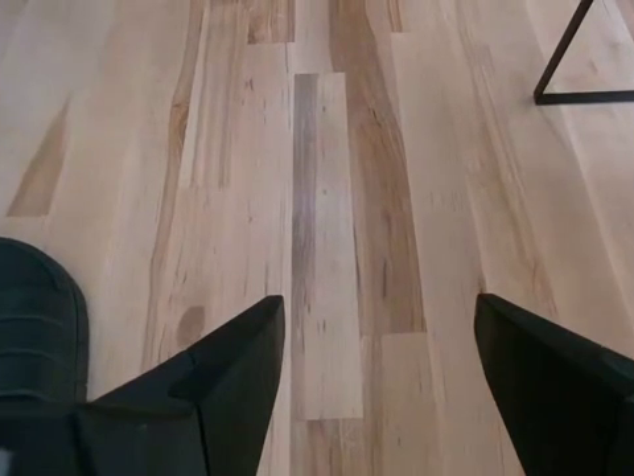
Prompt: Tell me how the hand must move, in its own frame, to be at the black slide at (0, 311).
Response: Left: 20.3 cm, down: 6.4 cm and forward: 11.0 cm.

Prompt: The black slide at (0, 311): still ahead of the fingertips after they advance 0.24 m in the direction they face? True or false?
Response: False.

